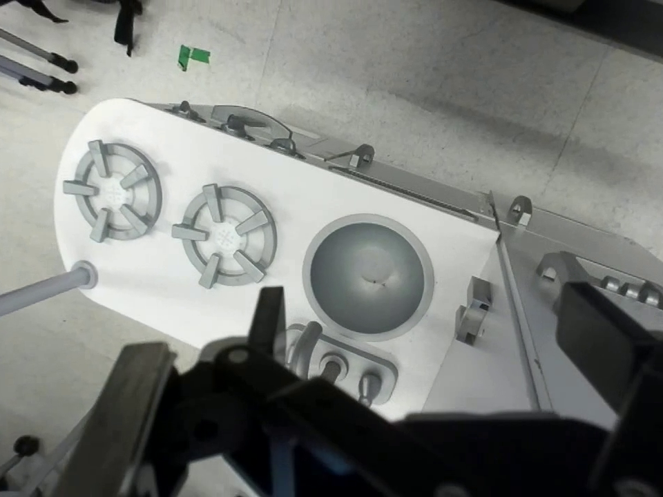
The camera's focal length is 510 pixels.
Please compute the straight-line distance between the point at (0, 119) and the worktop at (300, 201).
1.078 m
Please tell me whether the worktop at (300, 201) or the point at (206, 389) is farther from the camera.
the worktop at (300, 201)
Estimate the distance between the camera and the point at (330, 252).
0.653 m
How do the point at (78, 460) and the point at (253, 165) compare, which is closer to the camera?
the point at (78, 460)
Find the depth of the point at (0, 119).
1.303 m
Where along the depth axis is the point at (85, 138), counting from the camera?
0.697 m
